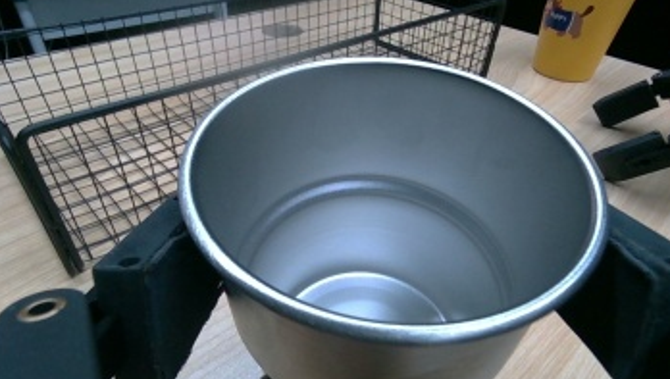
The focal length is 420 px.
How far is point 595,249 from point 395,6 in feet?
2.000

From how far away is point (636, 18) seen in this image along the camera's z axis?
921 millimetres

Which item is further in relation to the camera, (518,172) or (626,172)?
(626,172)

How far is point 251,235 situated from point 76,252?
0.458 feet

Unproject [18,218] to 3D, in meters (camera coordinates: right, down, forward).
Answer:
(-0.178, 0.016, 0.234)

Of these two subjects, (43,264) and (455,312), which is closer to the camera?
(455,312)

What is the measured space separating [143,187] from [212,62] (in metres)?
0.201

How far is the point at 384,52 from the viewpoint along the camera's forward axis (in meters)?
0.458

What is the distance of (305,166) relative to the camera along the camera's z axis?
0.362 feet

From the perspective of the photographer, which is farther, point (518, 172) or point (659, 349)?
point (518, 172)

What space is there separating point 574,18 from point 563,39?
2.1 cm

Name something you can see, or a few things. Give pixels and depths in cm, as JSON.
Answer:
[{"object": "cup", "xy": [389, 231], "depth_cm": 12.6}]

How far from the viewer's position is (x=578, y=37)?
1.267ft

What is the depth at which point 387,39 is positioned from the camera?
1.595 ft

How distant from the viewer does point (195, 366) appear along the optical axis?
172 millimetres

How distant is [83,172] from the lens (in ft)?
0.877

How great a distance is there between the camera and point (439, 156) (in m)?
0.110

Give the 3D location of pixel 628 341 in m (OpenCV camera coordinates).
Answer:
(0.047, 0.025, 0.067)
